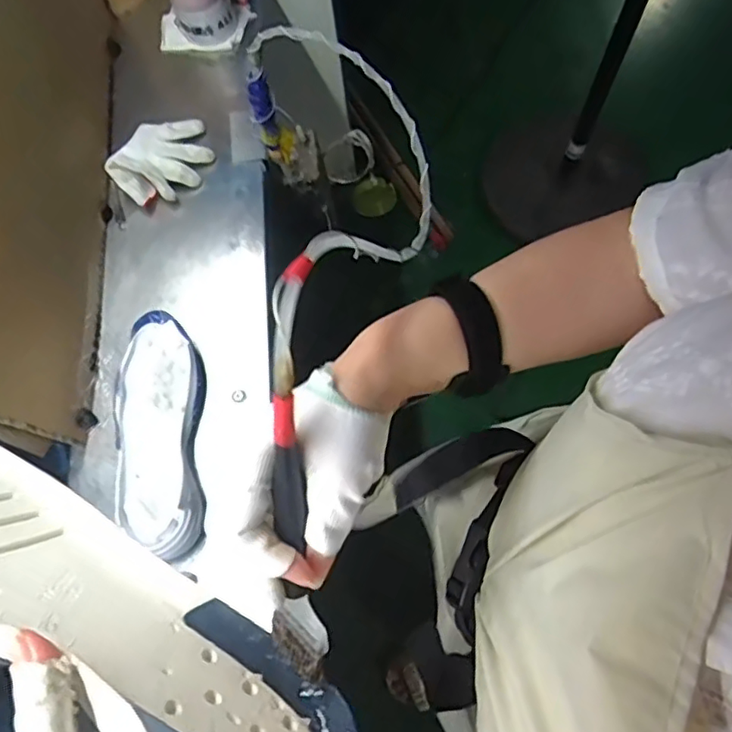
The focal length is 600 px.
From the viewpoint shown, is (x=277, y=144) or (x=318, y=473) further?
(x=277, y=144)

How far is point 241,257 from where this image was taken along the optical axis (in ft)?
2.582

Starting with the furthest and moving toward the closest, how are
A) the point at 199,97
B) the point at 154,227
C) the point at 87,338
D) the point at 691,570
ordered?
the point at 199,97 > the point at 154,227 > the point at 87,338 > the point at 691,570

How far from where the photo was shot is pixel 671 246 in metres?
0.295

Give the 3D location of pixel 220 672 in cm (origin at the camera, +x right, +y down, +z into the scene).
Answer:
(-7.8, 16.5, 32.8)

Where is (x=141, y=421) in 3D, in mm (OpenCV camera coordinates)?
(-257, 63, 689)

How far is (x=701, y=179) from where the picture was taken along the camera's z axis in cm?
29.4

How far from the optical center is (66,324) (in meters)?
0.696

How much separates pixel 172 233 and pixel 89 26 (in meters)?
0.353

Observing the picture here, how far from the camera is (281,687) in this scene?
33.9 cm

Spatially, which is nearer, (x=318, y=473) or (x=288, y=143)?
(x=318, y=473)

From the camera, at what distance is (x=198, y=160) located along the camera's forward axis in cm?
83.2

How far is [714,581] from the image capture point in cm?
21.6

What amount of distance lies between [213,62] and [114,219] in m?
0.332

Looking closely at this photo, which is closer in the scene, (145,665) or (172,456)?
(145,665)

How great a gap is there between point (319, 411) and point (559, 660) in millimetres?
151

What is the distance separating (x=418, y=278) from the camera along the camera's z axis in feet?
4.923

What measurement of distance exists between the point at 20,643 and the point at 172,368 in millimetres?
473

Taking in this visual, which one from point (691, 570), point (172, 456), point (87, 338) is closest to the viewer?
point (691, 570)

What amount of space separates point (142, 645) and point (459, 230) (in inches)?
57.03

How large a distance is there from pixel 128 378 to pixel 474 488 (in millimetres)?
446

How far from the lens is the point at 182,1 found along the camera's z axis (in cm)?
85.9

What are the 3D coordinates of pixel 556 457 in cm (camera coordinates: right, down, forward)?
(9.5, 4.6, 30.2)
